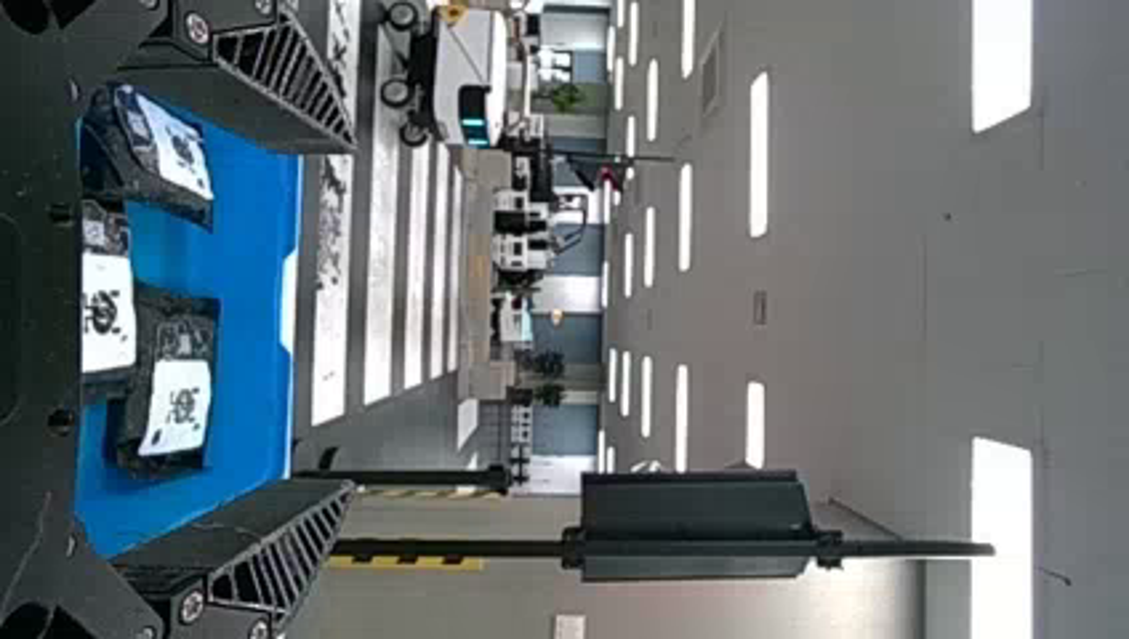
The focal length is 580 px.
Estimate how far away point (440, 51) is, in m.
3.57
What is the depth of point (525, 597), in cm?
245.1
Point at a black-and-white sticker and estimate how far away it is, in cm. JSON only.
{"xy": [182, 166], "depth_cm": 38.7}
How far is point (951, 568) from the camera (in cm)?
235.0
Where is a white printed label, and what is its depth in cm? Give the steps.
Location: (177, 403)
Opposite edges: (171, 451), (181, 361)
Span in the image = √((181 − 171)² + (451 − 361)²) = 91 px
Real span ≈ 6.4 cm
Depth = focal length × real span / span in the image = 580 × 6.4 / 91 = 40.8 cm
